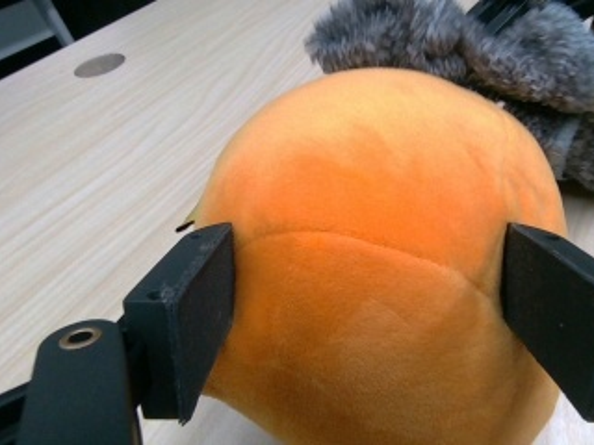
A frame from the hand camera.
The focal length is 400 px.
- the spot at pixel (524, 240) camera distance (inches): 3.1
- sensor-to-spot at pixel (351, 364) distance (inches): 3.3
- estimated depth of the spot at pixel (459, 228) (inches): 3.3
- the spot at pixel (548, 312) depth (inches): 2.8
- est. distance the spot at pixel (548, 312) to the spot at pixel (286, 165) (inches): 2.4
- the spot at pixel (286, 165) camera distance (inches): 3.6
